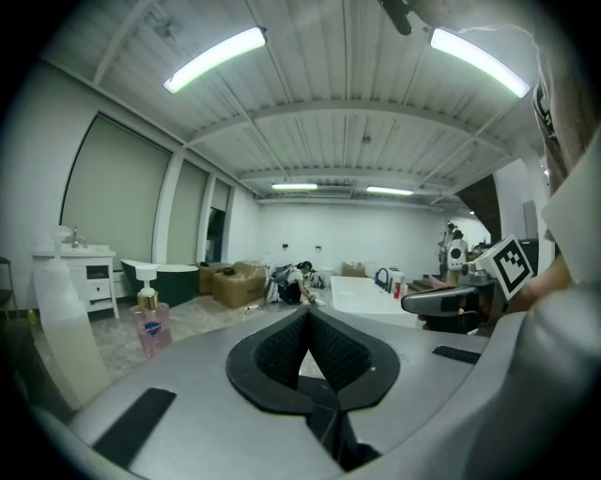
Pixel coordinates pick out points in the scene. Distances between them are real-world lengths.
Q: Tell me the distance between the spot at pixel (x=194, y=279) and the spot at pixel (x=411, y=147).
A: Estimated: 437.5 centimeters.
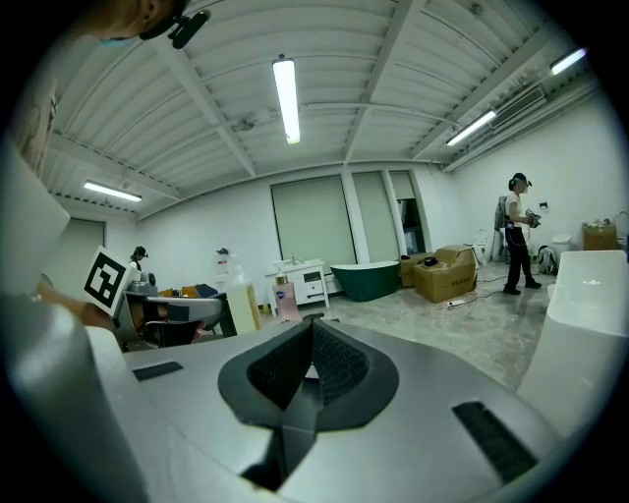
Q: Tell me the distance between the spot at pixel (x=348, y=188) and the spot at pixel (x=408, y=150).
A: Estimated: 182.7 centimeters.
